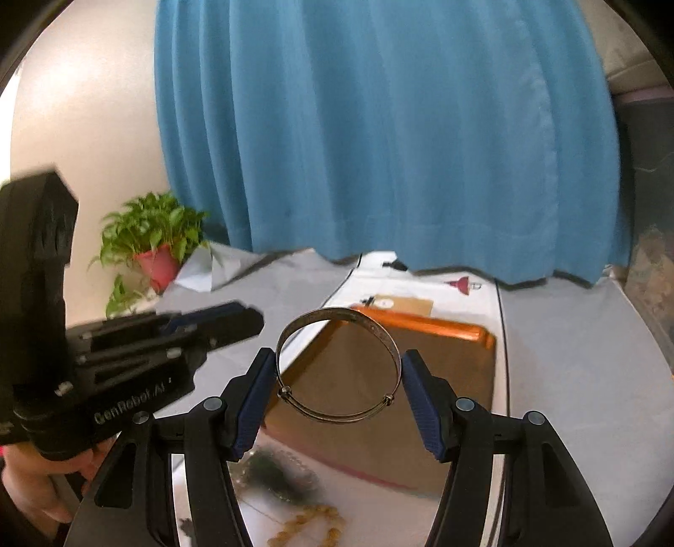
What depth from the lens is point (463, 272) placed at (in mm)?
519

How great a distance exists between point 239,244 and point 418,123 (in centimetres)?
57.7

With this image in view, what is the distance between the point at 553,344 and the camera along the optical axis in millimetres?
280

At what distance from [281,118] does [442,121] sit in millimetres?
398

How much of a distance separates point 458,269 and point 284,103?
1.914 feet

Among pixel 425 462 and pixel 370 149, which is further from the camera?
pixel 370 149

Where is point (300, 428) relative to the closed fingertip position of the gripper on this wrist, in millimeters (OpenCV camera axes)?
(-42, 124, 126)

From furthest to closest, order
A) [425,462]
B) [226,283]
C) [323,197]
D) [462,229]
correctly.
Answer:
1. [226,283]
2. [323,197]
3. [462,229]
4. [425,462]

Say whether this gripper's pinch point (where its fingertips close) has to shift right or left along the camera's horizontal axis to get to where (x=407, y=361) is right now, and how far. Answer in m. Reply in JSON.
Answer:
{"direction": "right", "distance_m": 0.030}

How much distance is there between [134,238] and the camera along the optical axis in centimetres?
56.9

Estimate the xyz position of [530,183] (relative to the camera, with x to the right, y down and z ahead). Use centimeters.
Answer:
(31.8, -16.7, 31.6)

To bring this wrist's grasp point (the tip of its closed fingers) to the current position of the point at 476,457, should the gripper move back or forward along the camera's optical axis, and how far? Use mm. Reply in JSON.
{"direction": "back", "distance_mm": 79}

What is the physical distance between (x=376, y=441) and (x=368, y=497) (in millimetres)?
64

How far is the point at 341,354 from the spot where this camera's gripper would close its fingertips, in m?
0.243

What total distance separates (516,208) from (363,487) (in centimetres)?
45.0

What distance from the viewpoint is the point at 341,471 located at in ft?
0.666

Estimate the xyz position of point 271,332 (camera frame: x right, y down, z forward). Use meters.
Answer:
(-0.115, 0.082, 0.434)

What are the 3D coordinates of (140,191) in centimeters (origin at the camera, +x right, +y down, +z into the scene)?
(-68.4, -32.4, 66.2)

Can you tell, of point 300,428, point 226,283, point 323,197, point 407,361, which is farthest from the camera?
point 226,283

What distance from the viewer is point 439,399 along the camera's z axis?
79 millimetres

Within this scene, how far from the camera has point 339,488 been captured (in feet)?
0.610

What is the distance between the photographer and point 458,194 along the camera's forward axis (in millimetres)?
422

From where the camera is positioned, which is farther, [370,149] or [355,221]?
[355,221]

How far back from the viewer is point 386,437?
23.1cm

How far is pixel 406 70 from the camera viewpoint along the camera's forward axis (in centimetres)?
33.3

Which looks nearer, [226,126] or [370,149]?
[370,149]

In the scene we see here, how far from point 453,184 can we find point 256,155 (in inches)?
18.43
